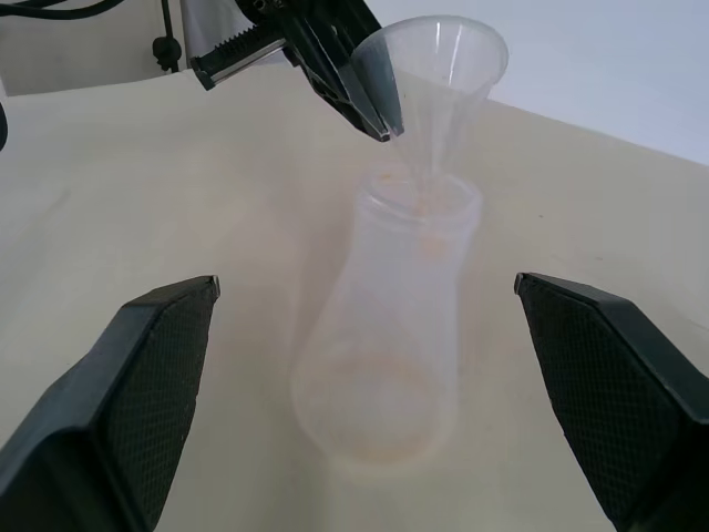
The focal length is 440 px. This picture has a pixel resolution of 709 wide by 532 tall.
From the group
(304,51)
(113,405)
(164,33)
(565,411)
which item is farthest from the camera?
(164,33)

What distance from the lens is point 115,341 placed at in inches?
2.60

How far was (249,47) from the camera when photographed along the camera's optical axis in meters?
0.182

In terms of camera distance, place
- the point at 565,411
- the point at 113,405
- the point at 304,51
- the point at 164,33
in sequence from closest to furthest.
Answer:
the point at 113,405
the point at 565,411
the point at 304,51
the point at 164,33

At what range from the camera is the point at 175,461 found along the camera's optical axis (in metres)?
0.075

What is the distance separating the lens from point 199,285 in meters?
0.094

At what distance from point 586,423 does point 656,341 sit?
0.70 inches

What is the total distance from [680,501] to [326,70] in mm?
167

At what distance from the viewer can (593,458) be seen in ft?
0.234

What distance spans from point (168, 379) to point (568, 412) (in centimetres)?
7.0

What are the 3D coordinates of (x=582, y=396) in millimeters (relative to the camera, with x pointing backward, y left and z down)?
(-74, -40, 22)

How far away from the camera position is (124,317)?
0.240ft

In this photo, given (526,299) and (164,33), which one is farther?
(164,33)

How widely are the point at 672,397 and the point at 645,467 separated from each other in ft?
0.038

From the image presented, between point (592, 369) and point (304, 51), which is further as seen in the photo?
point (304, 51)

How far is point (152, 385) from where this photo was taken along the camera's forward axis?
65mm

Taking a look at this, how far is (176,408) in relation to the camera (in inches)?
2.90

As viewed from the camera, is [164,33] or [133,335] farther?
[164,33]

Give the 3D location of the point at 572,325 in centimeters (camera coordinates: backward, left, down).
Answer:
(-7.8, -4.0, 1.1)

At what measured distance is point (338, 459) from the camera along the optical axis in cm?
18.5

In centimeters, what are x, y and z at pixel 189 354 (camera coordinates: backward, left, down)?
(-8.0, 2.9, 1.6)
